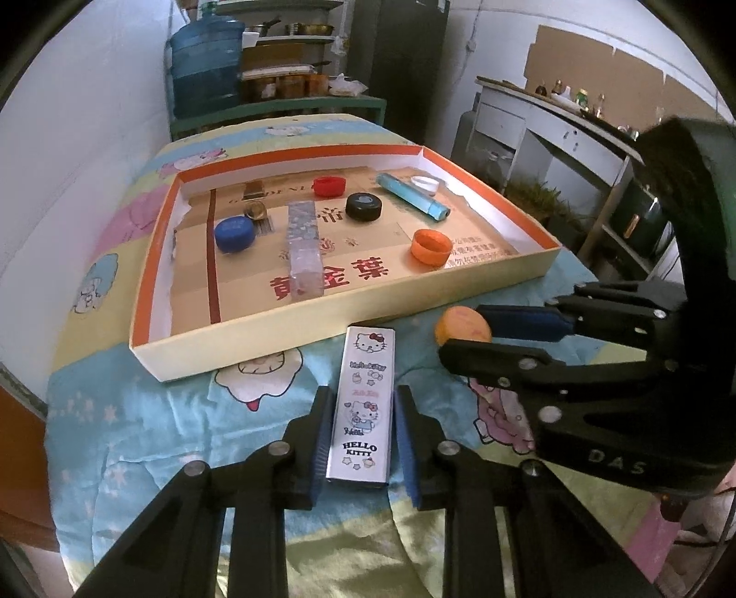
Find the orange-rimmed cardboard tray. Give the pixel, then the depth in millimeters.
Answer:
[151,257], 135 millimeters

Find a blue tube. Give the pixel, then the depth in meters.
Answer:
[412, 197], 0.241 meters

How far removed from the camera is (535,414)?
2.98 inches

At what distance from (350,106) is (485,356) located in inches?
43.29

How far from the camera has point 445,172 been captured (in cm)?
29.2

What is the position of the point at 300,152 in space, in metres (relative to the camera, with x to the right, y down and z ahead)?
(-0.070, -0.185, 0.262)

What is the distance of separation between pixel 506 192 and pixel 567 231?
1.250 ft

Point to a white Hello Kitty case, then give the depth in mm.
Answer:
[366, 400], 118 mm

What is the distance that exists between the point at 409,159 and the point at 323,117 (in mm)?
396

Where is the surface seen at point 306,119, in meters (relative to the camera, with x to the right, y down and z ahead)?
(-0.133, -0.466, 0.519)

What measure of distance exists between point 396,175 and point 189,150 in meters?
0.394

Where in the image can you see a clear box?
(303, 246)

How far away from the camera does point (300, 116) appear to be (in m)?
0.557

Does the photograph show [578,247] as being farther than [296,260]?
Yes

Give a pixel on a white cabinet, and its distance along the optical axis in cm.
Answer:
(543, 133), 84.6 cm

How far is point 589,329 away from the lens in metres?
0.113

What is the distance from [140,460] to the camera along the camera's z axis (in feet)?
0.295

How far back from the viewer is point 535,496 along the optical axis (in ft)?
0.175

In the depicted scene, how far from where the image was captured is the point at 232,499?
0.202 ft

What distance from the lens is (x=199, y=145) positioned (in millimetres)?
395

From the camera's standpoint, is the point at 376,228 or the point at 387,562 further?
the point at 376,228

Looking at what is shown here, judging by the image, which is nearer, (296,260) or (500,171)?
(296,260)
